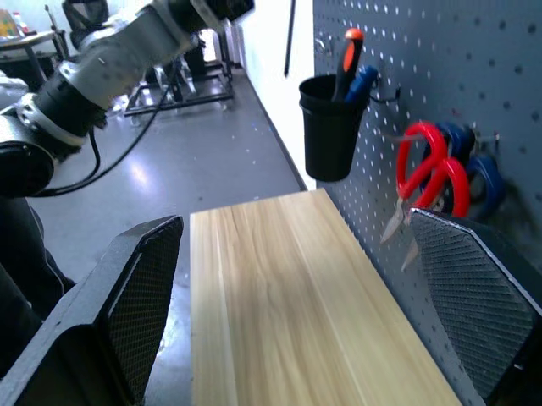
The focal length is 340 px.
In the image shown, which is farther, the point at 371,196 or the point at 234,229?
the point at 234,229

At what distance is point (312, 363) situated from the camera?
1.325ft

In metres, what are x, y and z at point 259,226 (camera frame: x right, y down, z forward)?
(-0.014, 0.045, 0.631)

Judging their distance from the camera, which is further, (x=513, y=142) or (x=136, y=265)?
(x=513, y=142)

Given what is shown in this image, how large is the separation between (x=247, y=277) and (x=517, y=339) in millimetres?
484

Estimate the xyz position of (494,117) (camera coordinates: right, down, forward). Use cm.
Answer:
(17.3, -6.4, 25.2)

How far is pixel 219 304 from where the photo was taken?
49.3 centimetres

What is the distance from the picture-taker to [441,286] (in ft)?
0.29

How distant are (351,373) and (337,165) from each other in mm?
249

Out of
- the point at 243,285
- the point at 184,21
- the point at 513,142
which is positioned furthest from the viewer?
the point at 243,285

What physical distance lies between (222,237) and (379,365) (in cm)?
33.8

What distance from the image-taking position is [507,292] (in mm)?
64

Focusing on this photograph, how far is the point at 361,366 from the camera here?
0.39 metres

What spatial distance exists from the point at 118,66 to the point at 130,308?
31.0 cm

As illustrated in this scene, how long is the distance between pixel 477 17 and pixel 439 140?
99 mm

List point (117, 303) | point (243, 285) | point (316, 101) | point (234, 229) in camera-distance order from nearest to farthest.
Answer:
1. point (117, 303)
2. point (316, 101)
3. point (243, 285)
4. point (234, 229)

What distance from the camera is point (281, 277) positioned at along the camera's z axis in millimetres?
522

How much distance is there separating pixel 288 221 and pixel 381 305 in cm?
23.6

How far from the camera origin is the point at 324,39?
1.900 feet

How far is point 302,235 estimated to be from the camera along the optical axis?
23.47 inches

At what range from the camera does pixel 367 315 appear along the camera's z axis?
0.45 metres

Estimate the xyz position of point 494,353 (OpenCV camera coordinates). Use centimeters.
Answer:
(4.7, 3.1, 6.8)

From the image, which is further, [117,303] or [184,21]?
[184,21]
